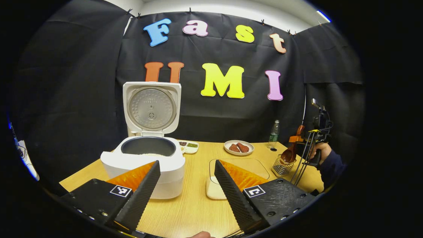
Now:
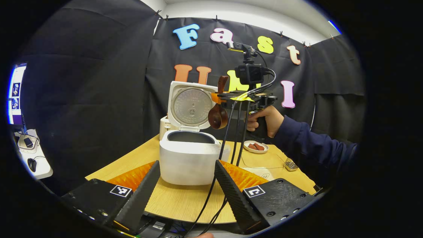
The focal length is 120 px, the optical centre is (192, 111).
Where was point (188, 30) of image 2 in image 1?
[159, 26]
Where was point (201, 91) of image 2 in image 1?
[158, 90]
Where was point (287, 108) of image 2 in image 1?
[273, 101]
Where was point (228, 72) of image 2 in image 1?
[203, 66]
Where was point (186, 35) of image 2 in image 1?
[157, 30]
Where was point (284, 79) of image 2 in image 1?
[268, 69]
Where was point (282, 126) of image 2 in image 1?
moved
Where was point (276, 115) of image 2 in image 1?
moved
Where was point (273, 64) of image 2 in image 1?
[255, 53]
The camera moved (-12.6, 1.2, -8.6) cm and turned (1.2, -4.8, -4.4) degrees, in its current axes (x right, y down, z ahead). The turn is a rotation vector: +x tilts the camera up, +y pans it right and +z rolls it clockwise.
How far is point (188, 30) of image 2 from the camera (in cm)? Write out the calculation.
Match in image 1: (159, 26)
Lens distortion: too large to triangulate
Depth: about 91.9 cm
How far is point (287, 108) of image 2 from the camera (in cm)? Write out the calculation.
Match in image 1: (273, 101)
Lens distortion: too large to triangulate
Depth: about 86.9 cm
